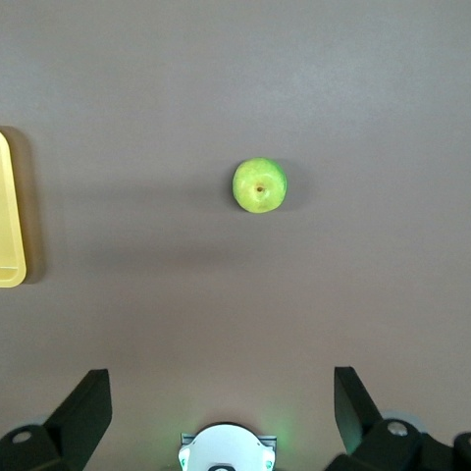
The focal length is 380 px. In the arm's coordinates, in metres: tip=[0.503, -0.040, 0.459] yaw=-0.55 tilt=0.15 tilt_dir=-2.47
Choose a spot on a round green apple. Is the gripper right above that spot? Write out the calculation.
Round green apple: at (259, 182)
Where the gripper would land: (251, 207)
Error right in the image ≈ 0.011 m
Error up in the image ≈ 0.037 m
Image right, in the arm's axes = (cos(yaw), sin(yaw)) = (cos(-0.55), sin(-0.55)) = (0.853, -0.523)
Image up, in the arm's axes = (-sin(yaw), cos(yaw)) = (0.523, 0.853)
Move = error right × image right + error up × image up = 0.011 × (0.853, -0.523) + 0.037 × (0.523, 0.853) = (0.029, 0.026) m
New position = tip + move = (0.503, -0.040) + (0.029, 0.026) = (0.532, -0.014) m
Length of the move = √(0.029² + 0.026²) = 0.039 m
Lined up (within 0.02 m)? 0.039 ≥ 0.02, so no
